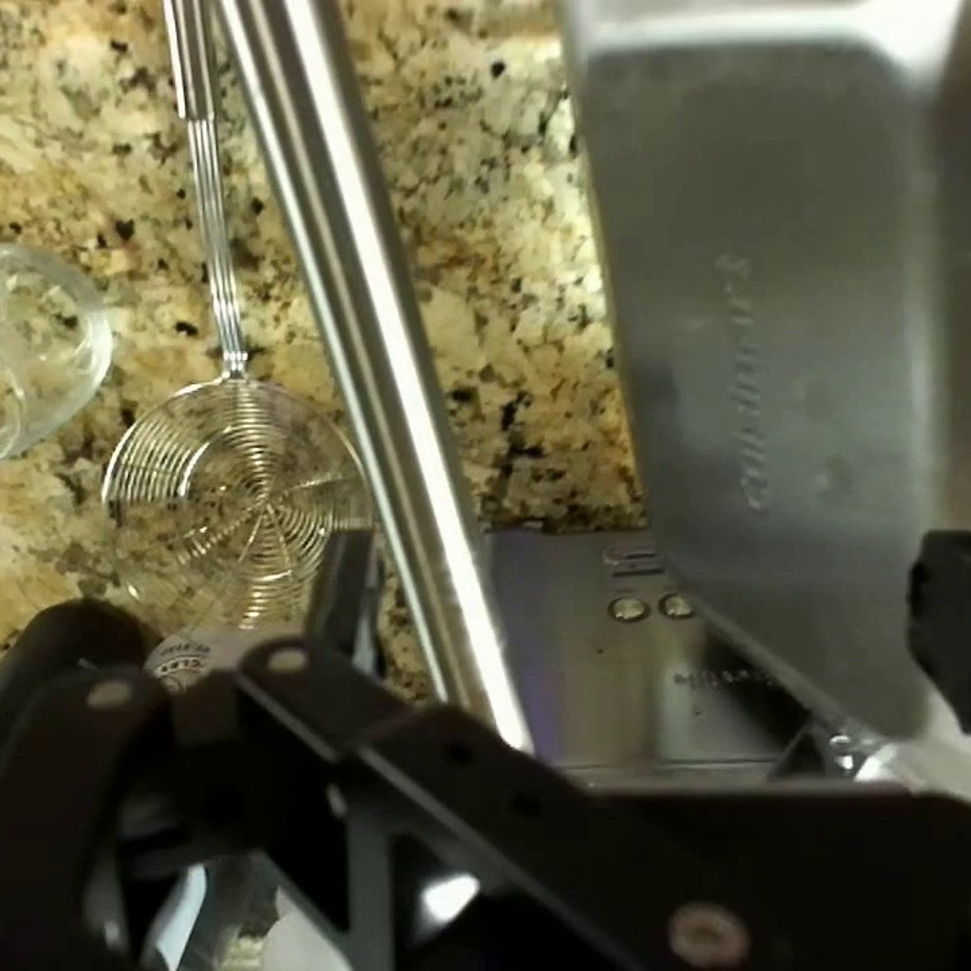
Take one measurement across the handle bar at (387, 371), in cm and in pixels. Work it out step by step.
Real size ~ 1.6 cm
Edges: (339, 386), (429, 359)
Size in the image = sqrt((429 - 339)**2 + (386 - 359)**2) = 94 px
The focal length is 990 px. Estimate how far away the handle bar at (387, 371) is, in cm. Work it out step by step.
Depth = focal length * real size / size in the image = 990 * 1.6 / 94 = 16.9 cm
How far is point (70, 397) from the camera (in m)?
0.466
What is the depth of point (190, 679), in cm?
53.2
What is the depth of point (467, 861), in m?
0.082
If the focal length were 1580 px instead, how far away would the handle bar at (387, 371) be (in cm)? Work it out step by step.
Depth = focal length * real size / size in the image = 1580 * 1.6 / 94 = 26.9 cm
